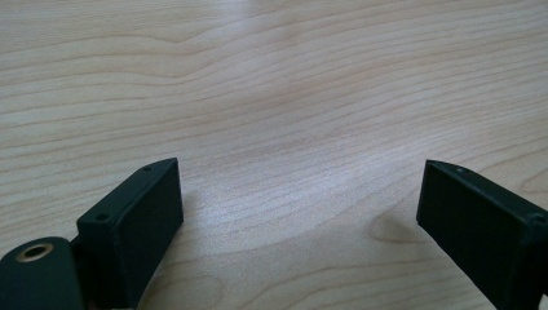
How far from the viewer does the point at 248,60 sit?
14.0 centimetres

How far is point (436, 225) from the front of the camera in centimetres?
8.3

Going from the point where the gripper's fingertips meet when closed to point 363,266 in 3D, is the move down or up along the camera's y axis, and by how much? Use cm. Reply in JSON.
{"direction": "down", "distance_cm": 3.1}

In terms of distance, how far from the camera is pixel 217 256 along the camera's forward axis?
9.5 centimetres

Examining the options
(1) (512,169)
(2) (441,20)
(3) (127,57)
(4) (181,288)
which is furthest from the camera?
(2) (441,20)

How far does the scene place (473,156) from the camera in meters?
0.12

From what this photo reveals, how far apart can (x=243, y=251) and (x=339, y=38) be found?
0.12m

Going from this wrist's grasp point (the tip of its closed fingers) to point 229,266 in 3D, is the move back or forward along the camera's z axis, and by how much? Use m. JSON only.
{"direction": "back", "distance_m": 0.020}

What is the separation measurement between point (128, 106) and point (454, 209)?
0.13 m

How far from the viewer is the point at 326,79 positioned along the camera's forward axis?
5.38 inches

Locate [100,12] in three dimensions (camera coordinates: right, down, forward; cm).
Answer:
(-9.6, -7.9, 15.3)

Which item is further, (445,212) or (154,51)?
(154,51)

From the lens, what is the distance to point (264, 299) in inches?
3.52

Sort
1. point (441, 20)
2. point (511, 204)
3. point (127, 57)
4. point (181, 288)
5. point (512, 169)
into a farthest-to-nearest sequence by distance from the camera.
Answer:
point (441, 20) → point (127, 57) → point (512, 169) → point (181, 288) → point (511, 204)

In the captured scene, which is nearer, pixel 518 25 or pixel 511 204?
pixel 511 204

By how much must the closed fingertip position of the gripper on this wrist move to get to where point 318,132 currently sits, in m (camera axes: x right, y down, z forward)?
(0.010, -0.017, 0.008)

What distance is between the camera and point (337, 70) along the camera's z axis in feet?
0.46

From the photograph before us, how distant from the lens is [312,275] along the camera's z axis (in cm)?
9.3

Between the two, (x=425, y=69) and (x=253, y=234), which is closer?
(x=253, y=234)

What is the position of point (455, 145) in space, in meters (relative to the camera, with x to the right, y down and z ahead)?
(0.079, -0.004, 0.121)

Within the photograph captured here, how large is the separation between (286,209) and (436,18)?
0.15 meters

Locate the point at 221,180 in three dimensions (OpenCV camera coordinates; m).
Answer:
(-0.020, 0.010, 0.109)

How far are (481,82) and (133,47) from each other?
0.18 meters

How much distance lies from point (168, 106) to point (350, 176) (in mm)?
84

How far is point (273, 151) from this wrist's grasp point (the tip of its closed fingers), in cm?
1.3

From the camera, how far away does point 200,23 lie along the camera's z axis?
15.2 centimetres

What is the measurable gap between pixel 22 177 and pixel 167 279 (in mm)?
70
